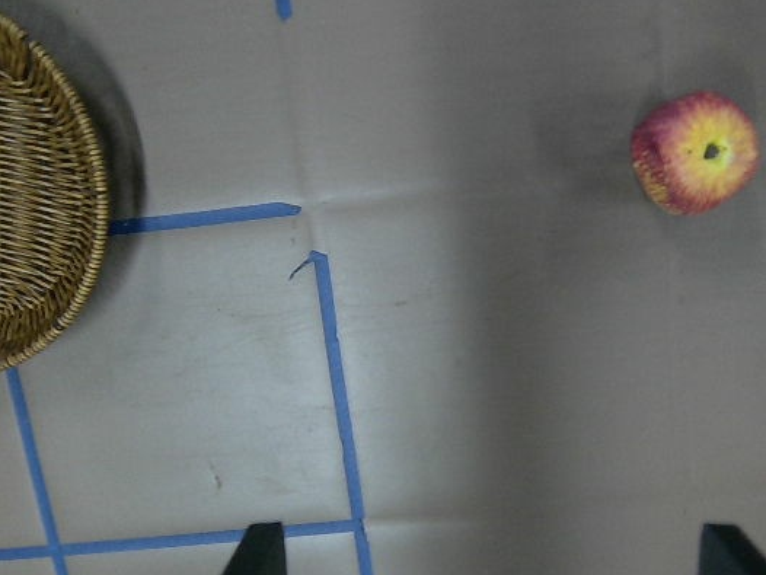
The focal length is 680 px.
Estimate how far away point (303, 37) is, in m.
0.432
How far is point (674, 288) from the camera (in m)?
0.462
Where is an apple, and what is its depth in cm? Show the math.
Pixel: (695, 146)
Opposite edges: (671, 103), (721, 203)
Size in the image = √((721 − 671)² + (203 − 103)²) = 112 px
Physical size ≈ 6.5 cm
Distance from the camera = focal length × physical size ÷ size in the image = 680 × 6.5 ÷ 112 = 39.5 cm
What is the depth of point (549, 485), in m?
0.496
